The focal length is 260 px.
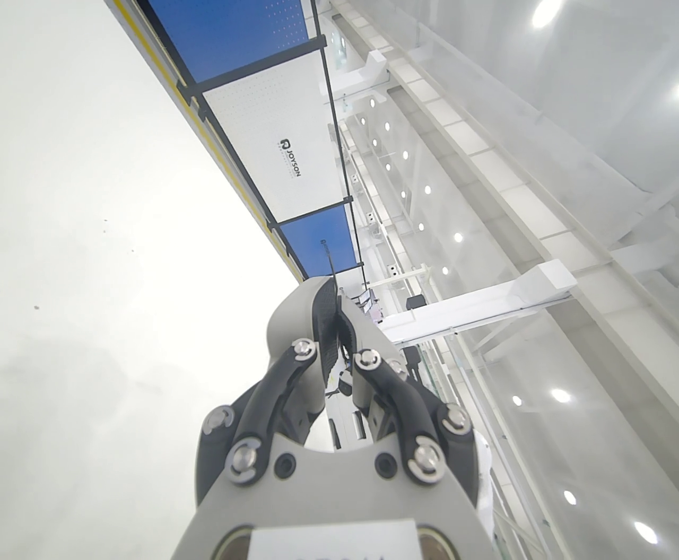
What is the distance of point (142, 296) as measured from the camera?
20.8 centimetres

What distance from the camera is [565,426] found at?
3.714 meters

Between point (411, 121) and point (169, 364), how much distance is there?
270.25 inches

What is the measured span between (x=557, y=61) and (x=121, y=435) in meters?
4.866

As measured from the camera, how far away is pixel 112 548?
0.415 ft

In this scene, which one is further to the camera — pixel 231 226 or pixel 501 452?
pixel 501 452

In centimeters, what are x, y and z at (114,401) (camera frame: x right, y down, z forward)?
(-15.0, 7.2, 15.9)

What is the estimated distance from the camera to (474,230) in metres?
4.689

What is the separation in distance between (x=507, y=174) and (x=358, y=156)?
165.21 inches

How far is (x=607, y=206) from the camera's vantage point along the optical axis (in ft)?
9.550

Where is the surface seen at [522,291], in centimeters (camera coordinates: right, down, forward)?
(283.4, -5.1, 361.6)

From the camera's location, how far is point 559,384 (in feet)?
12.218

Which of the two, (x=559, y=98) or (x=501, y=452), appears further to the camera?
(x=501, y=452)

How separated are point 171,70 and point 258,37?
0.669 m

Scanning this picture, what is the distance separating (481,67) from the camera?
3681mm

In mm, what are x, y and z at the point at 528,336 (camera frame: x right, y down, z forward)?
(3336, 712, 4111)

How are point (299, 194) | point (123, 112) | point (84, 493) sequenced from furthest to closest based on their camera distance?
point (299, 194), point (123, 112), point (84, 493)

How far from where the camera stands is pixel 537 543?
396.2 cm

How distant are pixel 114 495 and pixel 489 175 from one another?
5.098 meters

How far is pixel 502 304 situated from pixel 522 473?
3.362 m

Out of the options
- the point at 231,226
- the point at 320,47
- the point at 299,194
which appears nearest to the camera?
the point at 231,226

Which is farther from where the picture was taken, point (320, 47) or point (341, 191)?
point (341, 191)

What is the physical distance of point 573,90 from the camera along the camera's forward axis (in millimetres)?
2740
